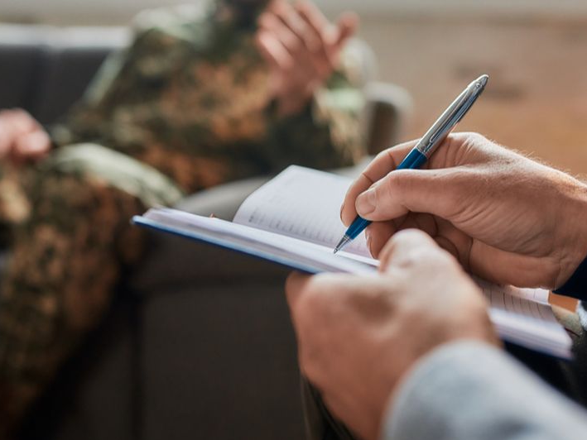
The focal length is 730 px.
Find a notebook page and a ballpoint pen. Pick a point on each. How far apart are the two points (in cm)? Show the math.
Notebook page: at (257, 242), depth: about 36.1 cm
Ballpoint pen: at (427, 144), depth: about 42.9 cm
Offset across the image: about 11.1 cm
Depth offset = 42.9 - 36.1 = 6.8 cm
Total distance = sqrt(offset across the image^2 + depth offset^2) = sqrt(11.1^2 + 6.8^2) = 13.0 cm
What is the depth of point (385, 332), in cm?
29.8
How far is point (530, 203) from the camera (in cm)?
40.9
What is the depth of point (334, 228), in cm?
44.4
